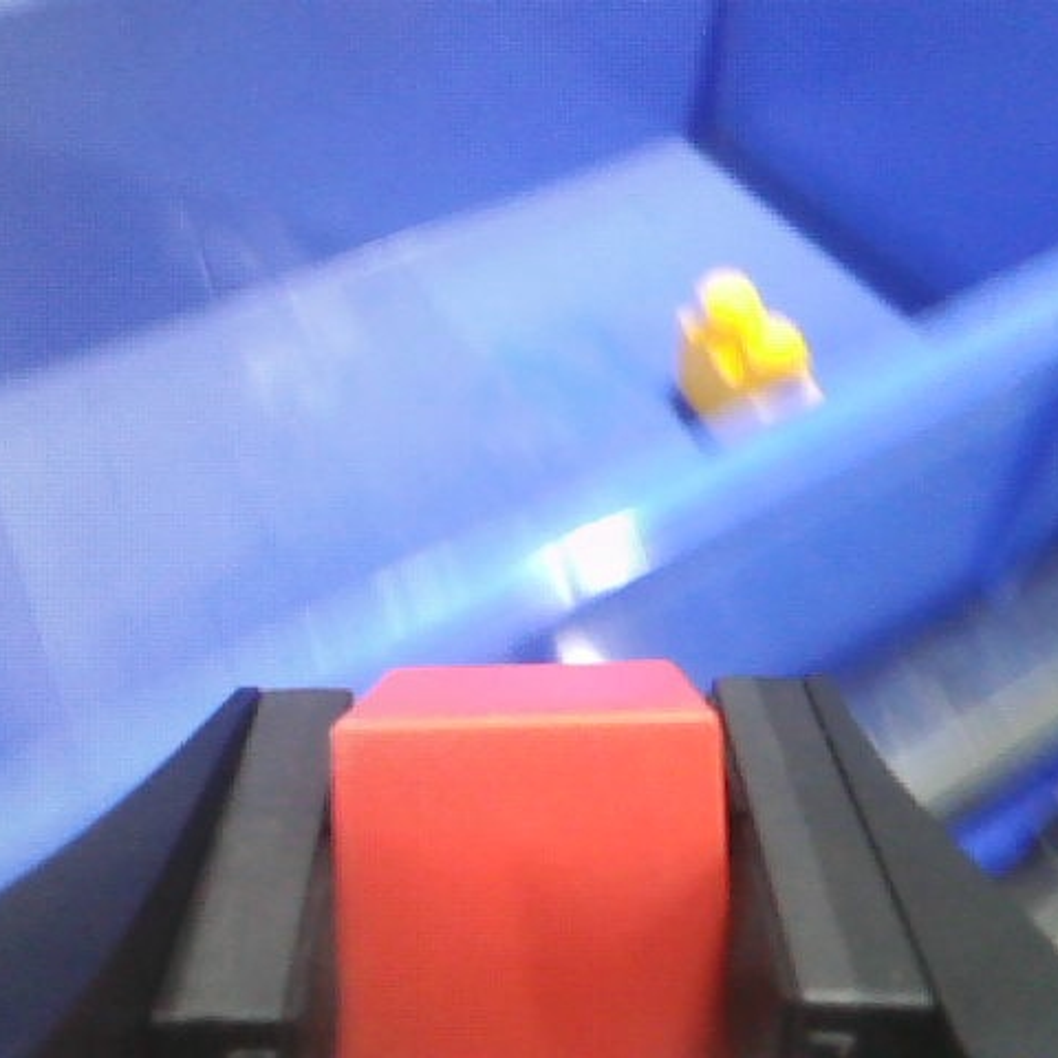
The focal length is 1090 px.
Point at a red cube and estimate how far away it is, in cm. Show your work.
Position in the image: (525, 838)
Opposite edges: (336, 859), (728, 859)
Size in the image = 728 − 336 = 392 px
Physical size ≈ 3.4 cm
Depth = focal length × physical size ÷ size in the image = 1090 × 3.4 ÷ 392 = 9.5 cm
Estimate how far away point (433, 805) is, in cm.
9.6
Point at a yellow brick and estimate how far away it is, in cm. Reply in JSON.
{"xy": [739, 355], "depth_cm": 45.1}
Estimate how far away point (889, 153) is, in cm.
51.6
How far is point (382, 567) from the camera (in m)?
0.428
